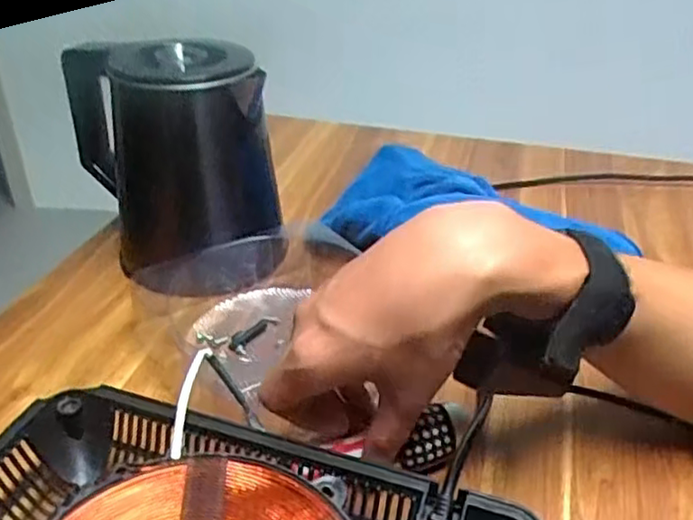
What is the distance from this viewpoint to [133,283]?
1.824ft

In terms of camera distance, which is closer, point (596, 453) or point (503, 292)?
point (503, 292)

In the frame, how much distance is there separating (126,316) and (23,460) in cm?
17.6

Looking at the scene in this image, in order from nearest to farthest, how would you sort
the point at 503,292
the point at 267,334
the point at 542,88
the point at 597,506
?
the point at 503,292 → the point at 597,506 → the point at 267,334 → the point at 542,88

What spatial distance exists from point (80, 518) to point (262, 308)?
25.9cm

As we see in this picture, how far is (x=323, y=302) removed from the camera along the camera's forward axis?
0.322 meters

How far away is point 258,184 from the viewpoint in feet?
1.804

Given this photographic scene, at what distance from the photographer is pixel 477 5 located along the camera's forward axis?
15.54 inches

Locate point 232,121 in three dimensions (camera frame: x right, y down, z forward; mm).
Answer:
(-91, -110, 530)

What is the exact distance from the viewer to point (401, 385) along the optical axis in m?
0.322

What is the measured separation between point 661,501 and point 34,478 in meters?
0.350

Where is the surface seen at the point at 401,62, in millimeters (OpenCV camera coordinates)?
(50, -177, 599)

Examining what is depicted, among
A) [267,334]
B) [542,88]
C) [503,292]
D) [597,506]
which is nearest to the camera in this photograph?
[503,292]

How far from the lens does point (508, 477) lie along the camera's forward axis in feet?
1.292

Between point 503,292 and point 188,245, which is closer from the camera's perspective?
point 503,292

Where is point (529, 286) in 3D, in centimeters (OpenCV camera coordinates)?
(8.3, 1.2, 30.1)

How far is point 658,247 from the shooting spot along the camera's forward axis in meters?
0.609

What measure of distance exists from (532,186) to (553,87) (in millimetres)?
167

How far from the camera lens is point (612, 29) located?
1.474ft

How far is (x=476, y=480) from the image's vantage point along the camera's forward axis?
383mm

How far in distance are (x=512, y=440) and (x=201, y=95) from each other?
13.36 inches

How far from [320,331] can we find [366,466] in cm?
7.4
